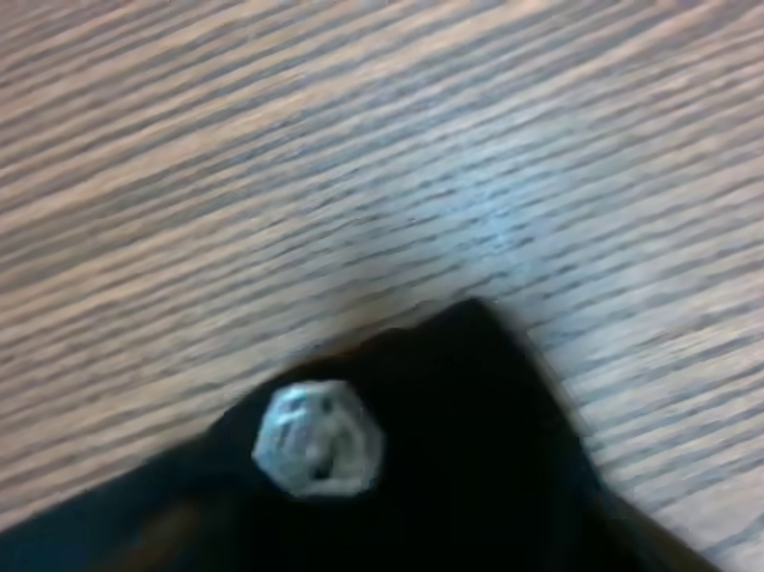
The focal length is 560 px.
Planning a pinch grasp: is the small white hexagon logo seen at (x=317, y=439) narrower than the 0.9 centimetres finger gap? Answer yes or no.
no
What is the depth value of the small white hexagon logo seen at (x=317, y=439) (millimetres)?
98
